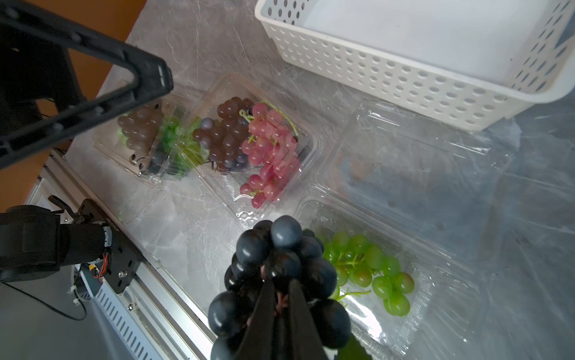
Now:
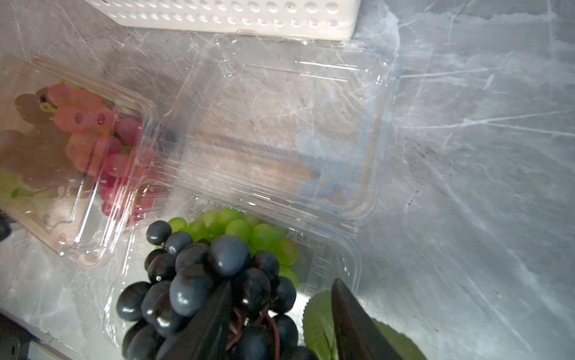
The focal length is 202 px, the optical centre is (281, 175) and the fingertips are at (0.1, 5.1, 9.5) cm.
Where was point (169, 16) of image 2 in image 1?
[332, 71]
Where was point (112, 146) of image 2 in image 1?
[282, 155]
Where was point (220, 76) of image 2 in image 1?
[356, 124]
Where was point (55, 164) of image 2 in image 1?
[230, 150]
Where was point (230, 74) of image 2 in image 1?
[364, 124]
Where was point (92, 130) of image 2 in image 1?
[272, 139]
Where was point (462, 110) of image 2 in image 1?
[563, 218]
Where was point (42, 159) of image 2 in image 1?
[227, 146]
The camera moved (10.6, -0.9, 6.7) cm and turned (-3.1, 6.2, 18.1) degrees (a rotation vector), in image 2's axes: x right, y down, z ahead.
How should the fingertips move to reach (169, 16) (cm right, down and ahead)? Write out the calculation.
Match in image 1: (332, 71)
Lens distortion: small
Without the rotation = (332, 71) rotated by (3.1, -6.2, -18.1) degrees = (274, 51)
Parallax in x = 274 - 169 = 105 px
Pixels from centre = 274 - 281 = -7 px
Depth = (focal length * move right - pixels from centre * move ahead) / parallax = (202 * 10.6 - (-7) * 6.7) / 105 = (2141.2 - (-46.9)) / 105 = 2188.1 / 105 = 20.8 cm
Right of the camera: about -11.5 cm
Down from the camera: about -15.3 cm
From the fingertips = (right, down, depth) - fingertips = (-11.5, -15.3, 20.8) - (0.1, 5.1, 9.5) = (-11.6, -20.4, 11.3) cm
Between the fingers? no
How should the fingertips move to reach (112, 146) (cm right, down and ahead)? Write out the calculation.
Match in image 1: (282, 155)
Lens distortion: small
Without the rotation = (282, 155) rotated by (3.1, -6.2, -18.1) degrees = (252, 148)
Parallax in x = 252 - 112 = 140 px
Pixels from centre = 252 - 281 = -29 px
Depth = (focal length * move right - pixels from centre * move ahead) / parallax = (202 * 10.6 - (-29) * 6.7) / 140 = (2141.2 - (-194.3)) / 140 = 2335.5 / 140 = 16.7 cm
Right of the camera: about -14.0 cm
Down from the camera: about -2.2 cm
From the fingertips = (right, down, depth) - fingertips = (-14.0, -2.2, 16.7) - (0.1, 5.1, 9.5) = (-14.1, -7.3, 7.2) cm
Between the fingers? no
